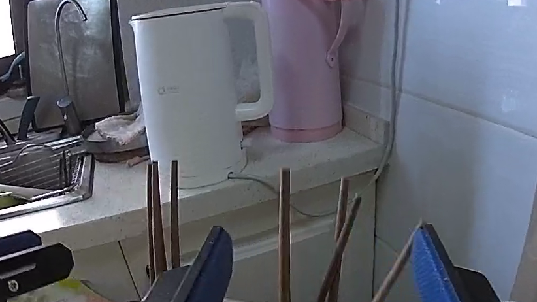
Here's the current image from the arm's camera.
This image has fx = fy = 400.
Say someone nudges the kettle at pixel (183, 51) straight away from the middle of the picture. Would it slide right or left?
Left.

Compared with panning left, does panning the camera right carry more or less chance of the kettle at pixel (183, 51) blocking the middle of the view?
Less.

